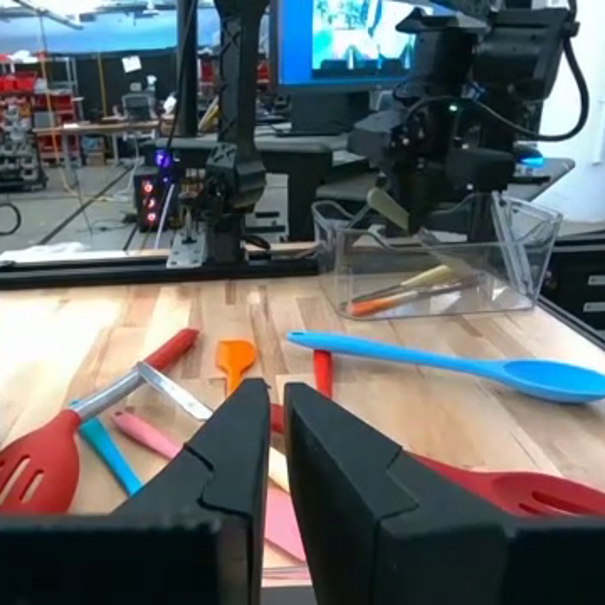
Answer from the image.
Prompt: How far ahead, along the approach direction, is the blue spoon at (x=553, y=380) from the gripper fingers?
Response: 32 centimeters

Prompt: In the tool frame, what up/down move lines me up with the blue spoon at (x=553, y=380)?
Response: 16 centimeters down

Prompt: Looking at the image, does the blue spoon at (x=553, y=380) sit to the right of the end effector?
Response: Yes

